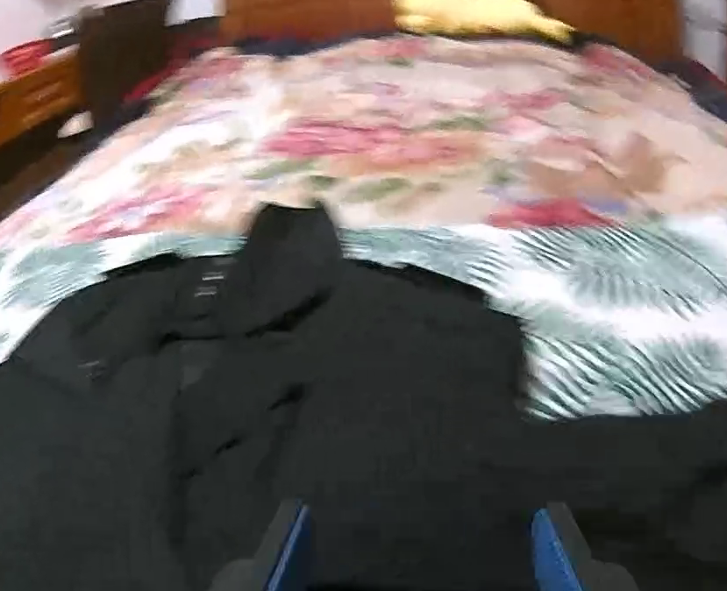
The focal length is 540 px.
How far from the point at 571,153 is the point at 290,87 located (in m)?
0.796

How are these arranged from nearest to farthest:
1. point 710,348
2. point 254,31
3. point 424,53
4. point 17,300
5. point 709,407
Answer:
point 709,407 → point 710,348 → point 17,300 → point 424,53 → point 254,31

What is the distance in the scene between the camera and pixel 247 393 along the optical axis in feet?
1.111

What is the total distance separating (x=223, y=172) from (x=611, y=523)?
2.352 ft

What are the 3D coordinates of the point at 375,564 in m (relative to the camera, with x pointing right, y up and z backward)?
(0.003, -0.106, -0.196)

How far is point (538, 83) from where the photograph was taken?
1105 mm

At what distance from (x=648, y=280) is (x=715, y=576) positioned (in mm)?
270

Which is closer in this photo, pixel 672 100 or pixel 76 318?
pixel 76 318

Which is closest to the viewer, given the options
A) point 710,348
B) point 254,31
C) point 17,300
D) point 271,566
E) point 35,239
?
point 271,566

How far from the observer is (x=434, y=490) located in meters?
0.226

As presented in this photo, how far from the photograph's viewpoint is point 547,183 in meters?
0.595

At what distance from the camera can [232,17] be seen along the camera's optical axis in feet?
5.467

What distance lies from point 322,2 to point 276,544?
1809 millimetres

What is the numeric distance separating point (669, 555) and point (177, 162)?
35.51 inches

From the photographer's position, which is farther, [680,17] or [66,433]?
[680,17]

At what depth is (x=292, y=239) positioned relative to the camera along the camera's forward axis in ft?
1.587

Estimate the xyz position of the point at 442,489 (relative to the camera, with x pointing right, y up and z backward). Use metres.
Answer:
(0.034, -0.085, -0.225)

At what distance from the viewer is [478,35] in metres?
1.347

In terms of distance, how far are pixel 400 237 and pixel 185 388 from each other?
0.260 metres

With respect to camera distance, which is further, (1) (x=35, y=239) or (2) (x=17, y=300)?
(1) (x=35, y=239)

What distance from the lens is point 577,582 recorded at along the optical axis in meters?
0.077

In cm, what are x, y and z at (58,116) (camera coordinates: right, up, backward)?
(-103.1, 63.4, -154.4)

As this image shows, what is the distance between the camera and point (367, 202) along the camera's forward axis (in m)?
0.614
